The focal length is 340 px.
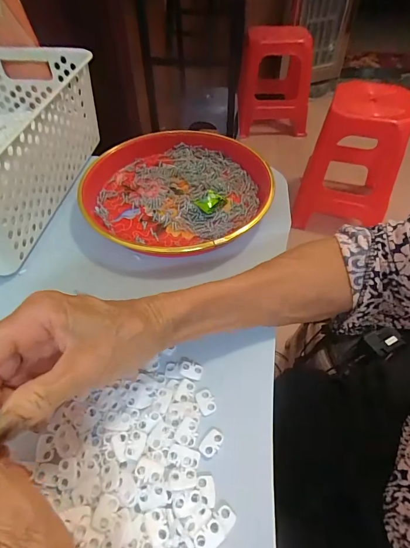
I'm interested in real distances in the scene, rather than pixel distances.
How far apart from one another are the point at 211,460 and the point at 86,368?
110 mm

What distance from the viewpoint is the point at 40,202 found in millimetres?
368

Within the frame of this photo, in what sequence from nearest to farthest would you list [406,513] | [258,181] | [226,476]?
[226,476]
[406,513]
[258,181]

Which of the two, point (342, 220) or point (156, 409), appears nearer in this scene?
point (156, 409)

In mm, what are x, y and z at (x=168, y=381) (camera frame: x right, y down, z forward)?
(-29, 85, 269)

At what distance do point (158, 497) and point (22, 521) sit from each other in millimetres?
94

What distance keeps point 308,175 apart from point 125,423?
1.575 metres

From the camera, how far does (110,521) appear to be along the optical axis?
0.204 meters

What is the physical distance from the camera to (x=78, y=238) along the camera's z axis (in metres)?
0.387

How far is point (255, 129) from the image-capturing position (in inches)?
94.36

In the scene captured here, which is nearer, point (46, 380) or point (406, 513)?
point (46, 380)

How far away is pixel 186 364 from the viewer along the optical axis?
0.900ft

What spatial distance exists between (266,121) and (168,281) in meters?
2.373

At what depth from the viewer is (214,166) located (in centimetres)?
45.1

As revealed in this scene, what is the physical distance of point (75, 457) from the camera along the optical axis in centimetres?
23.1

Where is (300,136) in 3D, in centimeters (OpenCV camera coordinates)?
(69.0, -99.6, 244.6)

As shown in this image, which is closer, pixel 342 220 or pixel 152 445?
pixel 152 445

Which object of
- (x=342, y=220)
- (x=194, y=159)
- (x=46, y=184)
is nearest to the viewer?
(x=46, y=184)

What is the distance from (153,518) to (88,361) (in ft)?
0.349

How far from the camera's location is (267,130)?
243.5 cm

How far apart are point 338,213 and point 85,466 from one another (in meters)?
1.493

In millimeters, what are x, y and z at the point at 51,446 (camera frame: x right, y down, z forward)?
(-109, 122, 238)

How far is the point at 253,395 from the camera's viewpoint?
263mm
